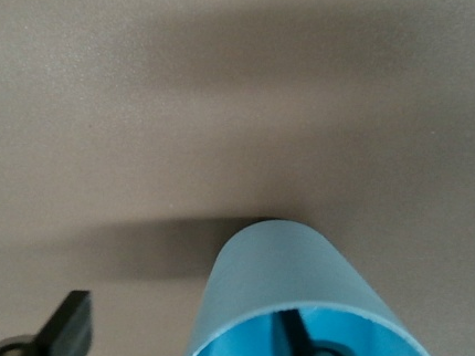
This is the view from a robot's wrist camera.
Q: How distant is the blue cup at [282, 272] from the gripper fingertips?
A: 5.8 centimeters, roughly.
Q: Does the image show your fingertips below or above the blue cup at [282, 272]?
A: The fingertips appear below the blue cup at [282, 272] in the image.
